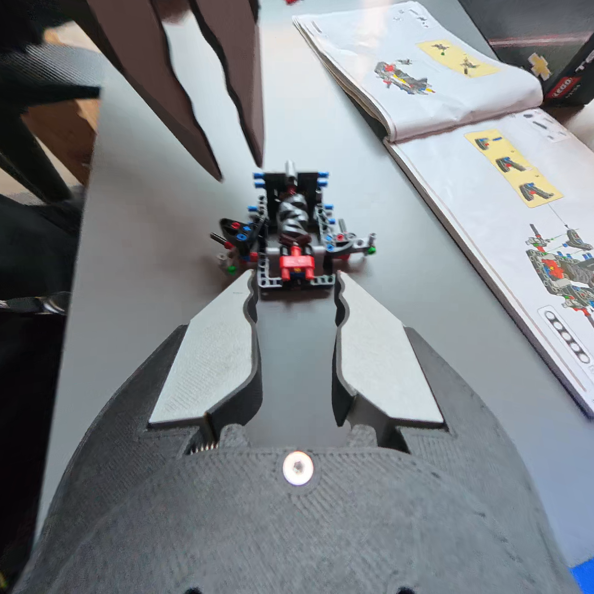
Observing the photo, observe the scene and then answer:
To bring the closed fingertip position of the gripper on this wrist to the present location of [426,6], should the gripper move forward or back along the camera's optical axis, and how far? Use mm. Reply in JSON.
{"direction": "forward", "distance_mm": 216}

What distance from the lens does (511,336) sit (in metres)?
0.179

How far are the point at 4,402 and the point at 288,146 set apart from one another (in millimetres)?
306

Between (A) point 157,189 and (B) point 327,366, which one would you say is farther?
(A) point 157,189

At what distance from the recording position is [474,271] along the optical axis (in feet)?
0.658

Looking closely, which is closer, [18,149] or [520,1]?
[520,1]

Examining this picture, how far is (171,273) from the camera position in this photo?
19.0cm

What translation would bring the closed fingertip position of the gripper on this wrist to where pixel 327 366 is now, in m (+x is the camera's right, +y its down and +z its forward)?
(0.021, 0.061, 0.015)

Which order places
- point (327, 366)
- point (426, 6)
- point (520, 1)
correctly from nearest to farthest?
1. point (327, 366)
2. point (520, 1)
3. point (426, 6)

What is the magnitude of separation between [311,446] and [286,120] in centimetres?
29.9

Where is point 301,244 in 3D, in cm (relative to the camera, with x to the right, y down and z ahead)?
(0.3, -3.7, 17.4)

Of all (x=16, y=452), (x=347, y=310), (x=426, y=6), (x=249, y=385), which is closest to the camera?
(x=249, y=385)

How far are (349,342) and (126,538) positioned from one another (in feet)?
0.225

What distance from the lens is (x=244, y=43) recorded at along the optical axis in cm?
12.6

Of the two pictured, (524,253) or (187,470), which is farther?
(524,253)

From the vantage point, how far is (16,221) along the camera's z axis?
8.96 inches

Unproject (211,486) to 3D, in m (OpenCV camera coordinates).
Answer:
(-0.016, 0.036, 0.047)

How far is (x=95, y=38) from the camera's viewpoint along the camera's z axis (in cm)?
11.2

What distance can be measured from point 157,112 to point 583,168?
37.0cm

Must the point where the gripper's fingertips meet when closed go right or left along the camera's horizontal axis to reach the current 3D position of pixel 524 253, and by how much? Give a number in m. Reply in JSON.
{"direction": "right", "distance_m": 0.186}

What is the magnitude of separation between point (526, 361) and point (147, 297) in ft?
0.893

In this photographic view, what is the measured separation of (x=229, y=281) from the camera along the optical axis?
0.189m

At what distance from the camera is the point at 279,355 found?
0.169 m

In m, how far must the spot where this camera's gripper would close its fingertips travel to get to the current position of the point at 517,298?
0.169

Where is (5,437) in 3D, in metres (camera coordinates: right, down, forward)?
(-0.212, 0.102, 0.181)

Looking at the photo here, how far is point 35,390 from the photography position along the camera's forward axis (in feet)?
0.630

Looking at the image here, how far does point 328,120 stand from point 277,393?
0.903 ft
